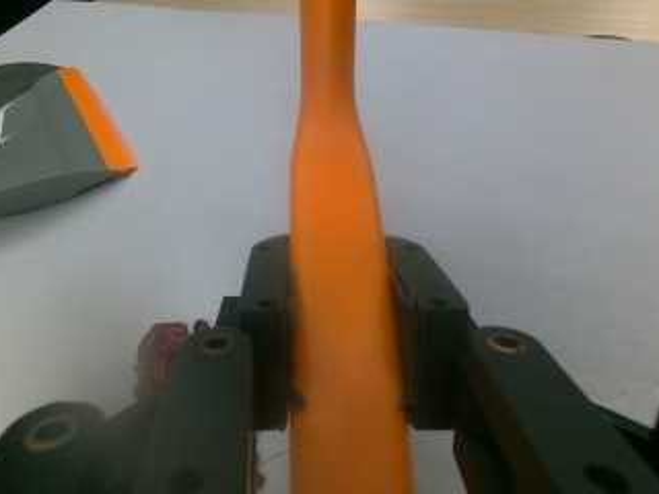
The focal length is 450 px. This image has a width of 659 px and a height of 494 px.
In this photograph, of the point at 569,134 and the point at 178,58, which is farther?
the point at 178,58

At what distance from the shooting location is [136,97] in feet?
1.05

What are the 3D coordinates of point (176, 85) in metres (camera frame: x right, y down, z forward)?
(-0.115, -0.120, 0.324)

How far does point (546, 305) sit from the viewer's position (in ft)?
0.59

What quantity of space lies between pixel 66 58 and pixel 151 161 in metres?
0.20

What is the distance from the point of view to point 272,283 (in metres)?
0.09

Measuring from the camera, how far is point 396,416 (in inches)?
3.12

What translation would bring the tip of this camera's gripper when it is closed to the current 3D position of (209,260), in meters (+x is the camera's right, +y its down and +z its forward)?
(-0.058, 0.000, 0.101)

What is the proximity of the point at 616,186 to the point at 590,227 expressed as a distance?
0.03 meters

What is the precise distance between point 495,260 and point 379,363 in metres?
0.13

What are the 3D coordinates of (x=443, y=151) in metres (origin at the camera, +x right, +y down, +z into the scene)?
(0.060, -0.051, 0.242)

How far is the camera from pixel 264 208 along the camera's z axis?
0.760 feet

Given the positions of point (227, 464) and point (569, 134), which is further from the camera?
point (569, 134)

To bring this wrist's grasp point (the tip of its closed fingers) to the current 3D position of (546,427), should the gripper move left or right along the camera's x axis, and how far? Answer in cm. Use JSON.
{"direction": "right", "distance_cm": 2.5}

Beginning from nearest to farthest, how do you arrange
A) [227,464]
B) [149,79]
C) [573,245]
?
[227,464], [573,245], [149,79]

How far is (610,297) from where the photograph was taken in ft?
0.59

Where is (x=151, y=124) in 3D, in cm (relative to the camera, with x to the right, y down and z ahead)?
(-12.2, -8.4, 29.6)

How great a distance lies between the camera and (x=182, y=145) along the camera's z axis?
277 millimetres

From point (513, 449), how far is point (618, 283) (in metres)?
0.16

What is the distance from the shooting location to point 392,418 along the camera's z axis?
7.9 centimetres

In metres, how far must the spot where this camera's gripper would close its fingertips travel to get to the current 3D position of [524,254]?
0.12

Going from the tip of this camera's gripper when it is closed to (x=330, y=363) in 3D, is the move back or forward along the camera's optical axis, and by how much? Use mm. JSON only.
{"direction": "back", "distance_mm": 30}

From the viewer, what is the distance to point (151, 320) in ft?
0.64

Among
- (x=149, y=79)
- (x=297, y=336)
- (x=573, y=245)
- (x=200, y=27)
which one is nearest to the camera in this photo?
(x=297, y=336)

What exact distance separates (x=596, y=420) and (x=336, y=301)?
0.05 metres

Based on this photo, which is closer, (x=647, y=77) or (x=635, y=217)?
(x=635, y=217)

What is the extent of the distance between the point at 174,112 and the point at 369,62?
0.14 metres
